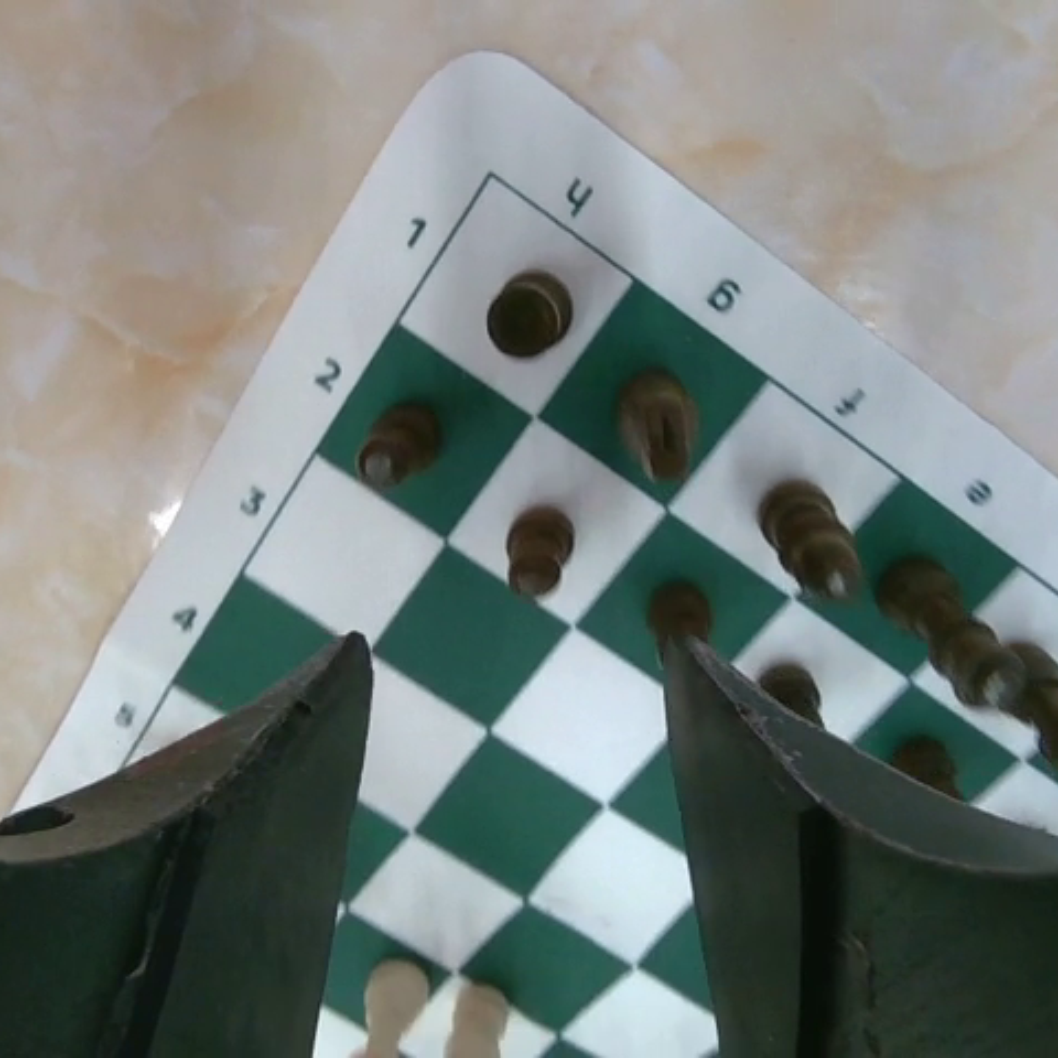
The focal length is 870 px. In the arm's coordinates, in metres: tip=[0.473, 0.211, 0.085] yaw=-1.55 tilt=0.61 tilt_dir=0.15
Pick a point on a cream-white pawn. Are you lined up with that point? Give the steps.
Cream-white pawn: at (479, 1015)
Going straight down, the gripper lands at: (536, 588)
Gap right in the image ≈ -0.017 m
Gap up in the image ≈ -0.136 m
Image right, in the arm's axes = (cos(yaw), sin(yaw)) = (cos(-1.55), sin(-1.55)) = (0.021, -1.000)
Image up, in the arm's axes = (-sin(yaw), cos(yaw)) = (1.000, 0.021)
Move = gap right × image right + gap up × image up = -0.017 × (0.021, -1.000) + (-0.136) × (1.000, 0.021) = (-0.136, 0.014) m
Goal = tip + move = (0.473, 0.211) + (-0.136, 0.014) = (0.337, 0.225) m
Distance to move = √((-0.136)² + 0.014²) = 0.137 m
Lined up (within 0.02 m)? 0.137 ≥ 0.02, so no
